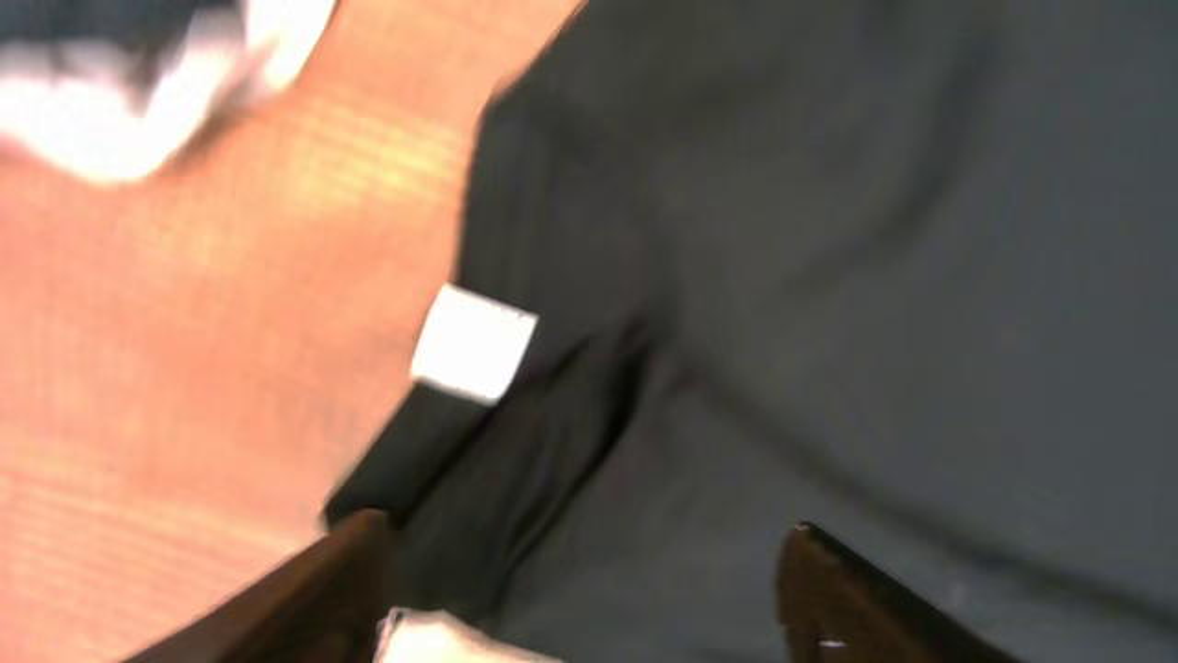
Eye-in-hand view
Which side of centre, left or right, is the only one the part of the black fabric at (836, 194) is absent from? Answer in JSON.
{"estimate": "left"}
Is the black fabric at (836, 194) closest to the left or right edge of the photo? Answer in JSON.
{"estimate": "right"}
